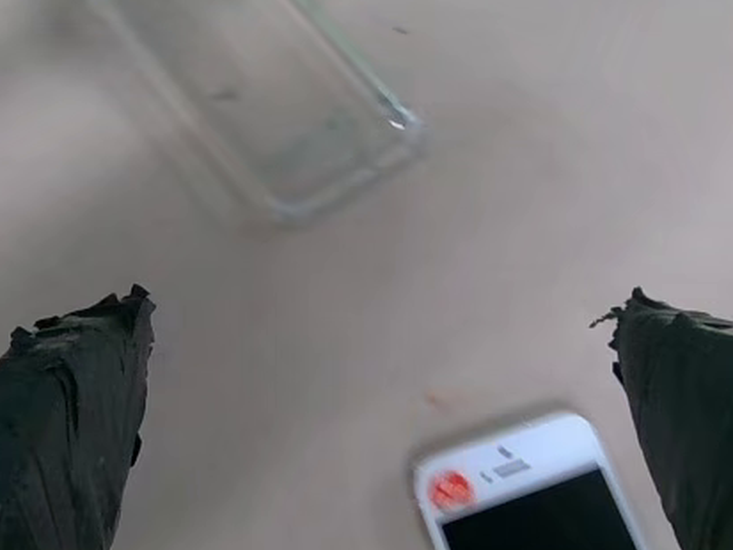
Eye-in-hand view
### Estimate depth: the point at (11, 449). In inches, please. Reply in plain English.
The point at (11, 449) sits about 2.4 in away.

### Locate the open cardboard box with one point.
I'd need a view that shows the open cardboard box, and this one doesn't.

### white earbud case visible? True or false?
False

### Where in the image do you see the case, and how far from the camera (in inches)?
(240, 59), 9.1 in

